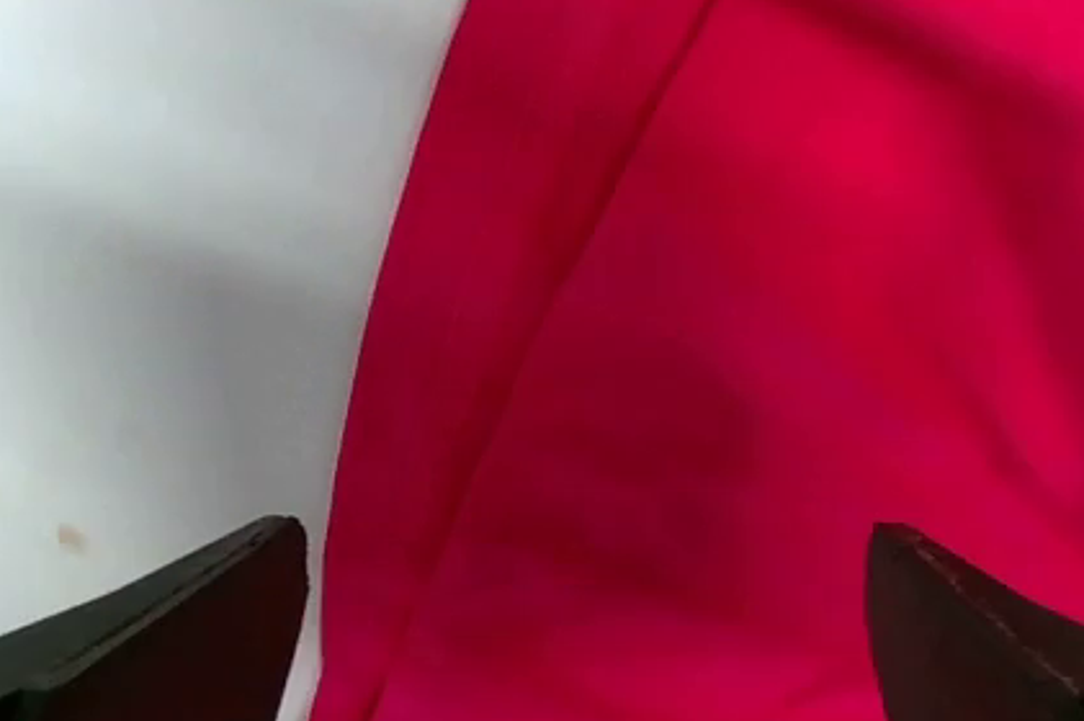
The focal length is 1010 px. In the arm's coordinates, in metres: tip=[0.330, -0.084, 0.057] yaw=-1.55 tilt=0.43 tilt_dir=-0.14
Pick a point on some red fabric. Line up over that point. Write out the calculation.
Red fabric: at (663, 575)
Going straight down, the gripper lands at: (572, 411)
Gap right in the picture ≈ 0.017 m
Gap up in the picture ≈ -0.038 m
Picture right, in the arm's axes = (cos(yaw), sin(yaw)) = (cos(-1.55), sin(-1.55)) = (0.021, -1.000)
Picture up, in the arm's axes = (-sin(yaw), cos(yaw)) = (1.000, 0.021)
Move = gap right * picture right + gap up * picture up = 0.017 * (0.021, -1.000) + (-0.038) * (1.000, 0.021) = (-0.038, -0.018) m
Goal = tip + move = (0.330, -0.084) + (-0.038, -0.018) = (0.292, -0.102) m
Distance to move = sqrt((-0.038)^2 + (-0.018)^2) = 0.042 m
Already lined up (within 0.02 m)? 0.042 >= 0.02, so no
